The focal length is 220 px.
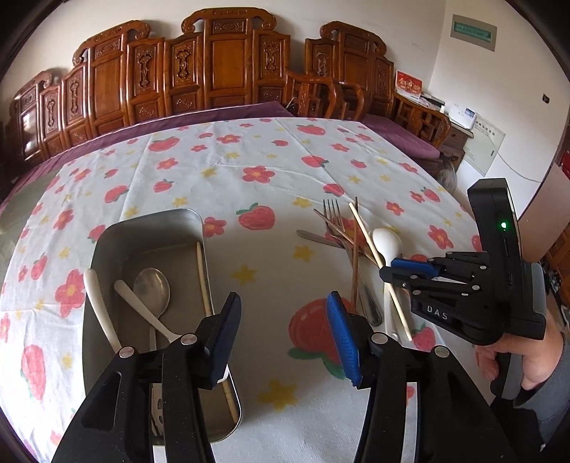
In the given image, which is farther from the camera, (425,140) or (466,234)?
(425,140)

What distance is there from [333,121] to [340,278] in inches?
23.10

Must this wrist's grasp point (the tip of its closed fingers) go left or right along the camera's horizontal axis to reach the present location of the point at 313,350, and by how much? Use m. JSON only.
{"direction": "right", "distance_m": 0.027}

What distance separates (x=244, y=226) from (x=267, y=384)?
0.610 ft

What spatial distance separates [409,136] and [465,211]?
0.83 m

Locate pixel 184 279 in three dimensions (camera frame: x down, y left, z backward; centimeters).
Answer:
(3.9, 10.6, -21.4)

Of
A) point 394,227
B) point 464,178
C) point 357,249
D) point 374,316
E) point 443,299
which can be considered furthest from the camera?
point 464,178

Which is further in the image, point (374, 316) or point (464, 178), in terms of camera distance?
point (464, 178)

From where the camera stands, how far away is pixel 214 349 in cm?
7.4

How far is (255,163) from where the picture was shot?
38.2cm

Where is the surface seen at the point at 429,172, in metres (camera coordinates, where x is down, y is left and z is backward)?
(-0.409, -0.843, -1.029)

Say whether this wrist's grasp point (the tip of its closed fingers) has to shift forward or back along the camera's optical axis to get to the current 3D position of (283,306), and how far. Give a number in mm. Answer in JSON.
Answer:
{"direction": "forward", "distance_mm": 79}

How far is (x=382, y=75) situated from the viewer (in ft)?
3.60

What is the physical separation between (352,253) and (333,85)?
0.69m

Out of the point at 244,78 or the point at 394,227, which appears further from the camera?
the point at 244,78

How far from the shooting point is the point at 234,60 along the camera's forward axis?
85.6 centimetres

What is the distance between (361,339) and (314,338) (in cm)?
12.2

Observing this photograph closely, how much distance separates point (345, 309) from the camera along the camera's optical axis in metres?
0.10

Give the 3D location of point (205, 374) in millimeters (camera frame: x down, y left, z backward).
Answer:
(47, 28, -64)

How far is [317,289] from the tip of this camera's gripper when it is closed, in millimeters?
103

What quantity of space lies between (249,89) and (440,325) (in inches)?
50.75

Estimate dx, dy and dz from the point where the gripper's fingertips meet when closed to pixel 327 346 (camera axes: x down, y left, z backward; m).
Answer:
(0.062, -0.040, -0.055)

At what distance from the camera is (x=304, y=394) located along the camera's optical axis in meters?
0.15

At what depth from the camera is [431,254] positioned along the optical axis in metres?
0.28

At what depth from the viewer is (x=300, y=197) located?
12.80 inches

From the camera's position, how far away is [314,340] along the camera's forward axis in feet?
0.62

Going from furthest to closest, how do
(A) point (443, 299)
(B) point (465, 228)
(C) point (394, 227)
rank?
(B) point (465, 228) > (C) point (394, 227) > (A) point (443, 299)
